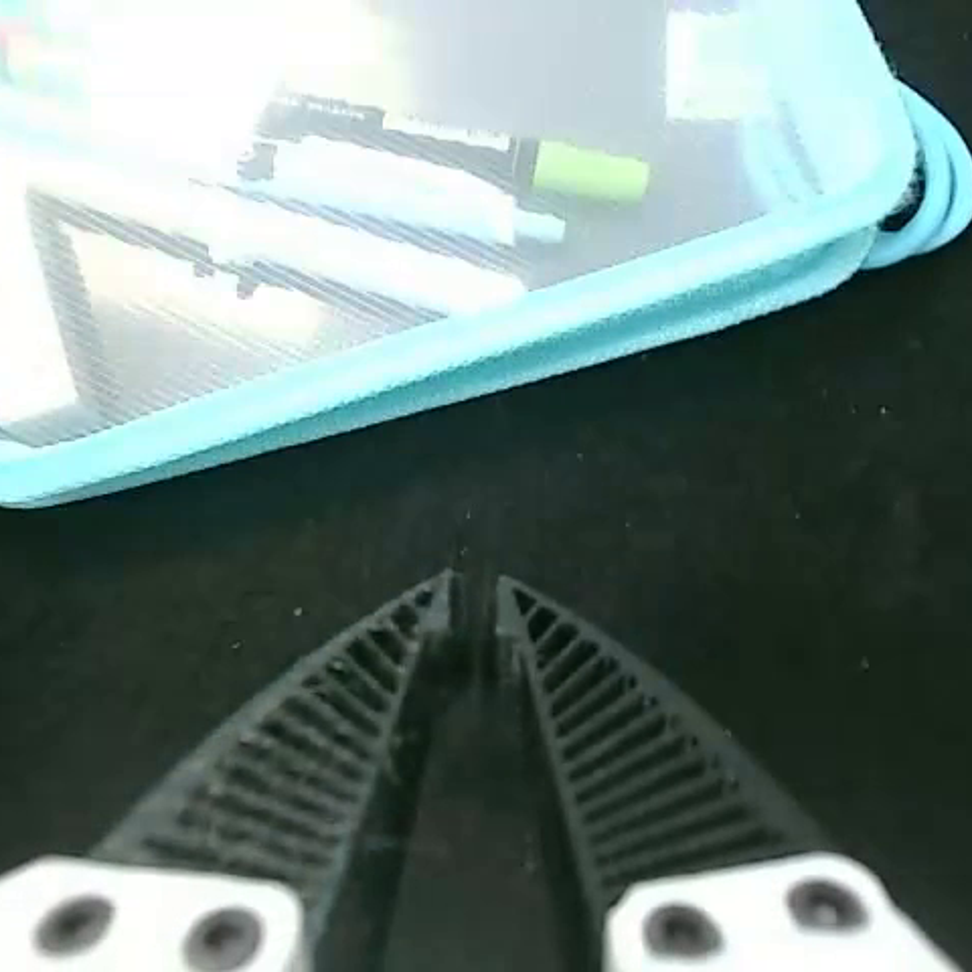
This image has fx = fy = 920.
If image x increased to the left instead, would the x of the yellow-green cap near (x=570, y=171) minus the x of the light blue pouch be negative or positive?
Negative
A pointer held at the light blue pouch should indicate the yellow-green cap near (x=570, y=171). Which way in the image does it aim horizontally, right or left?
Right
